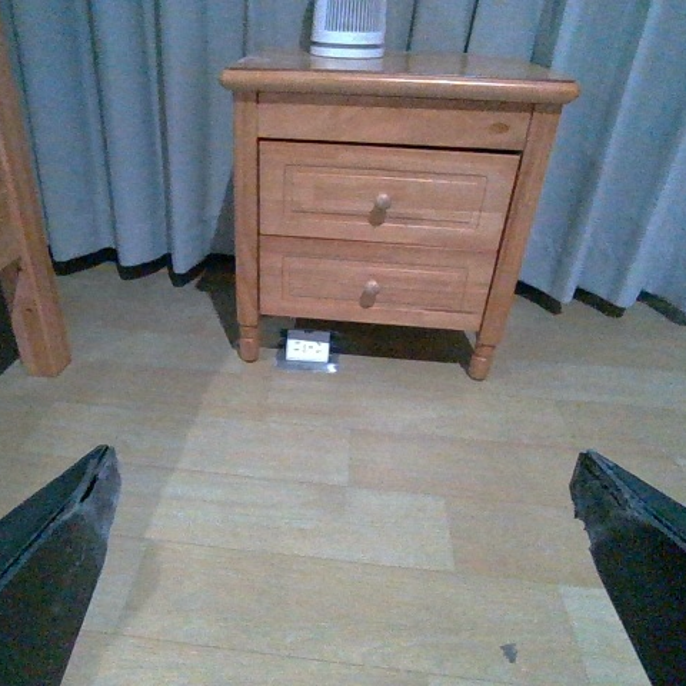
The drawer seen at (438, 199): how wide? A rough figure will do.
5 inches
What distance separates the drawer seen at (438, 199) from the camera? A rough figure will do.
33 inches
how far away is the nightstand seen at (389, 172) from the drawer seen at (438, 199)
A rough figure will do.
3 inches
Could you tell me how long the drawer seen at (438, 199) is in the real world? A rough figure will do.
14 inches
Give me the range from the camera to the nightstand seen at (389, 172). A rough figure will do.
32 inches
